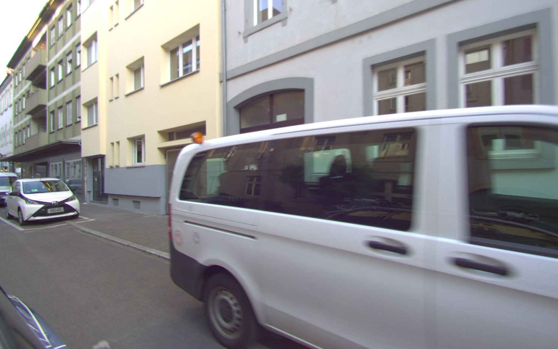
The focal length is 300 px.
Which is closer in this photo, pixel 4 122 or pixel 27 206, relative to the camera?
pixel 27 206

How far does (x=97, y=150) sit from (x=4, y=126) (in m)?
29.8

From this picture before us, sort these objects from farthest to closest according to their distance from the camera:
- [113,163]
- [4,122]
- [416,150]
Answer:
[4,122]
[113,163]
[416,150]

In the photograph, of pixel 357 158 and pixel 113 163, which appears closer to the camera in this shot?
pixel 357 158

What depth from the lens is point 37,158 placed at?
22812mm

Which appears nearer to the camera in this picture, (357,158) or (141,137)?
(357,158)

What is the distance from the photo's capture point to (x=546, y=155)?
4.52ft

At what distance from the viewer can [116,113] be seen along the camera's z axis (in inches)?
507

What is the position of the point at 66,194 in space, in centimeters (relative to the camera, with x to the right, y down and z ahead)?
(-726, 67, 1016)

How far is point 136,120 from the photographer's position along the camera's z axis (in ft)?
38.1

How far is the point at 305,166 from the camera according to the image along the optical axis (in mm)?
2069

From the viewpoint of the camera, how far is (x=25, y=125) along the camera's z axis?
85.0 ft

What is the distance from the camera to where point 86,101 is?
14594 millimetres

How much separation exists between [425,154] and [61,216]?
11.4 meters

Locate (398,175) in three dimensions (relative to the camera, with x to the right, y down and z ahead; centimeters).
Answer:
(68, 0, 172)

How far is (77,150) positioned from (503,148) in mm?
19526

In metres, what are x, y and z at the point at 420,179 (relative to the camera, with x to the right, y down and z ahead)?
(0.78, 0.02, 1.66)

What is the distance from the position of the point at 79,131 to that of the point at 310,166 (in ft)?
60.5

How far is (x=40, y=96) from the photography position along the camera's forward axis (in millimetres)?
20824

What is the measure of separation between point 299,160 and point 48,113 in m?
25.1

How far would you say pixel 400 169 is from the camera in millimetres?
1754

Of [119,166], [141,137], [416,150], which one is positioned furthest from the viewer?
[119,166]

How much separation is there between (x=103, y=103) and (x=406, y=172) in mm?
15180
